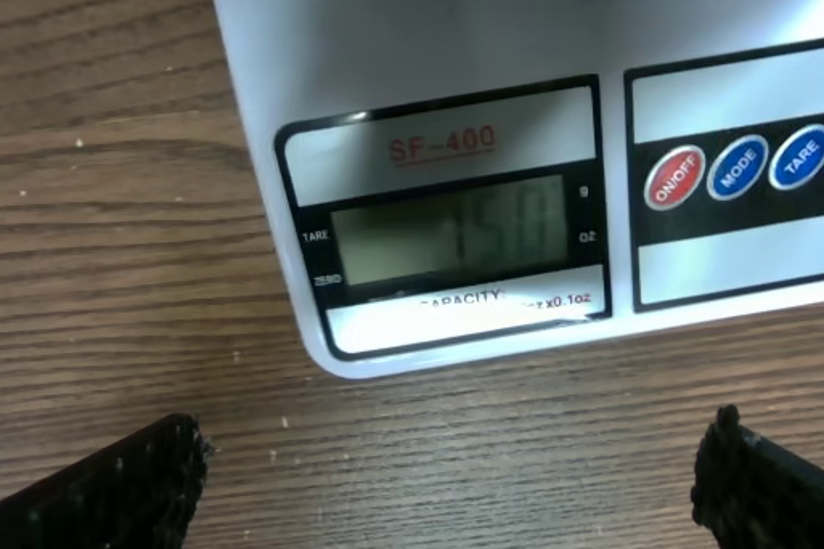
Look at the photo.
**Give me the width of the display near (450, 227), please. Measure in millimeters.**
About 18 mm across.

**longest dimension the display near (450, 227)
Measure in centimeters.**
Best guess, 5.0 cm.

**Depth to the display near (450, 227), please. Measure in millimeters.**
Depth: 116 mm.

